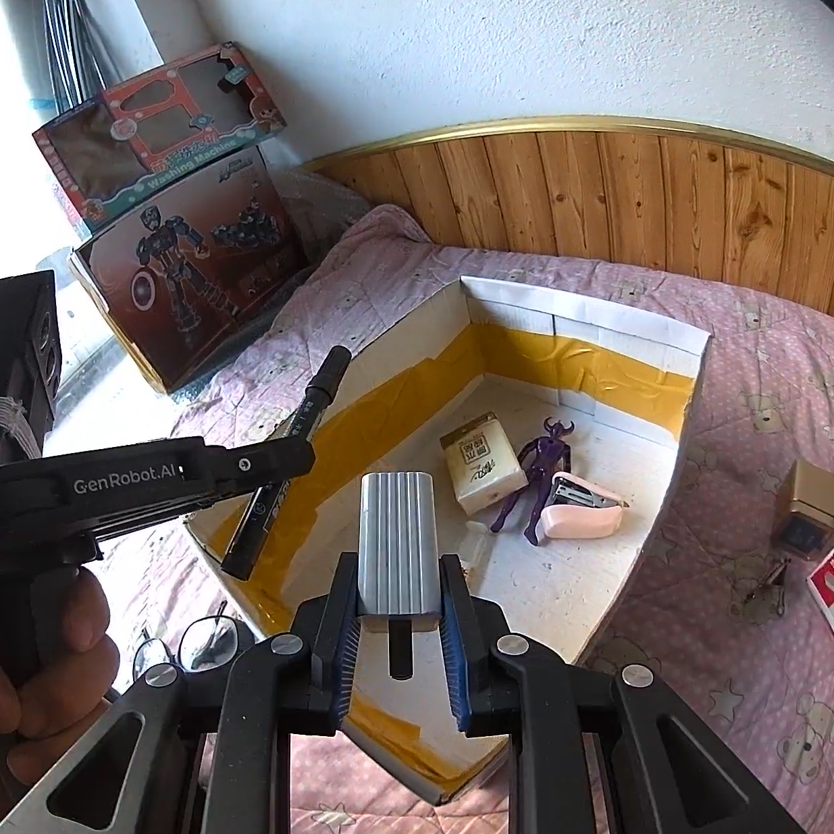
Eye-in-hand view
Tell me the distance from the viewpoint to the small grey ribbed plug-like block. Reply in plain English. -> That's 10.7 centimeters.
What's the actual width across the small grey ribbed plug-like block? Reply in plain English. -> Maybe 2.1 centimeters.
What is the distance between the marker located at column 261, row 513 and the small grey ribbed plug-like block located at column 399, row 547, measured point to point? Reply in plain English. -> That's roughly 8.9 centimeters.
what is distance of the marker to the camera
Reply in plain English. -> The marker sits about 17.3 centimeters away.
